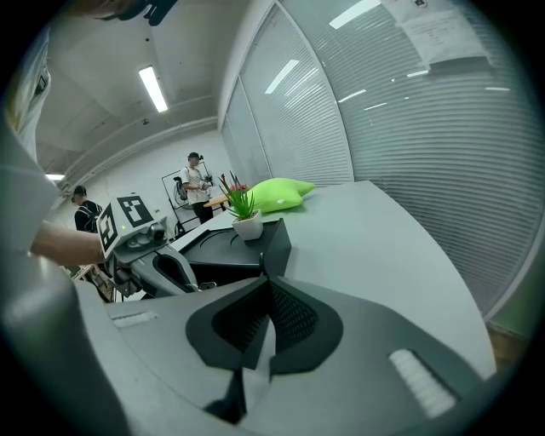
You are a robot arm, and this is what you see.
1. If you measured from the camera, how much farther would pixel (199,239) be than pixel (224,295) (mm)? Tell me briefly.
In this image, pixel (199,239) is behind pixel (224,295) by roughly 258 mm.
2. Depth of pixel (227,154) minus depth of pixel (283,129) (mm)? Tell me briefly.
Relative to pixel (283,129), pixel (227,154) is further back by 2161 mm.
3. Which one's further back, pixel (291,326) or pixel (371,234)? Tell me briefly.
Between pixel (291,326) and pixel (371,234), the one lying at greater depth is pixel (371,234).
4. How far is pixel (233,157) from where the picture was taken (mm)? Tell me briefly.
Pixel (233,157) appears at a camera distance of 2797 mm.
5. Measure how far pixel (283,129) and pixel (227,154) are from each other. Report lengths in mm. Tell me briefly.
Straight-line distance, pixel (283,129) to pixel (227,154): 2678 mm.
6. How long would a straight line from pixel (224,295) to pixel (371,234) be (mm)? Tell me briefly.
The segment joining pixel (224,295) and pixel (371,234) has a length of 300 mm.
